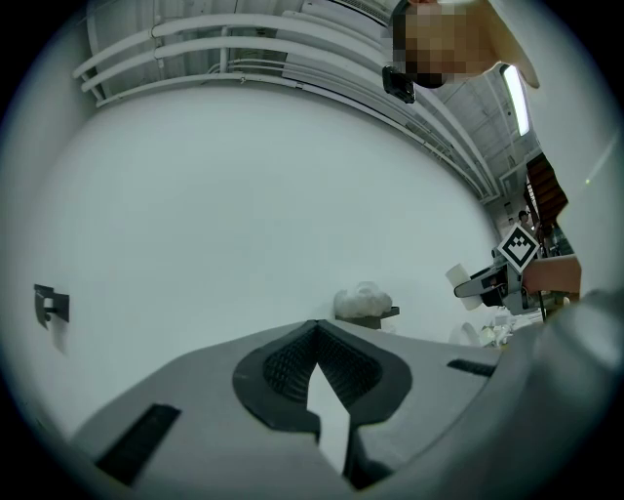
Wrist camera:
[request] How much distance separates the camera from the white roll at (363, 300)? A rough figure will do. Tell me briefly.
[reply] Looks like 31 cm.
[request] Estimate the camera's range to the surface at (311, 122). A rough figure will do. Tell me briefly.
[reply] Looks like 64 cm.
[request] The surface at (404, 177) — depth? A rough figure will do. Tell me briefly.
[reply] Roughly 75 cm from the viewpoint.
